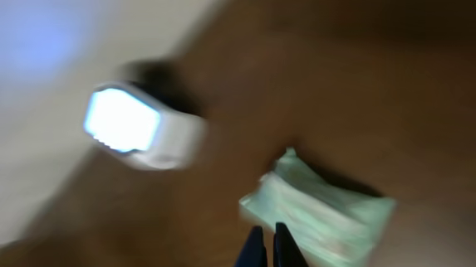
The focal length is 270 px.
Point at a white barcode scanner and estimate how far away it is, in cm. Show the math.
Pixel: (148, 128)
Endpoints: (96, 87), (194, 152)
Size in pixels = √((194 - 96)² + (152 - 87)²) = 118 px
Physical size ≈ 14.9 cm
Distance from the camera = focal length · physical size / size in pixels = 270 · 14.9 / 118 = 34.1 cm
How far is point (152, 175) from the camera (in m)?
0.437
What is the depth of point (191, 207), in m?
0.392
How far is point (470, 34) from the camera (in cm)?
21.8
